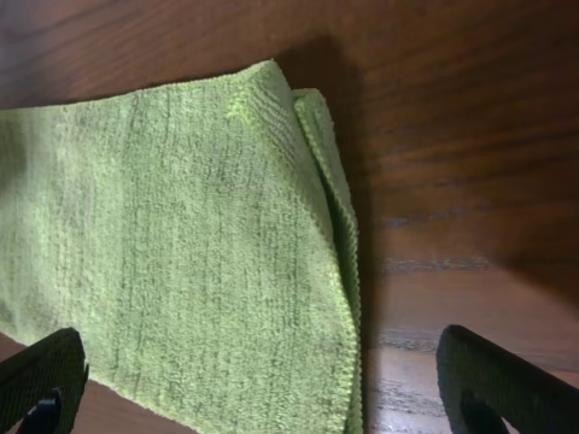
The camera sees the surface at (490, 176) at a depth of 0.12 metres.
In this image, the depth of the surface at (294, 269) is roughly 0.15 metres.
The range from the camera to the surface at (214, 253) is 0.17 metres.
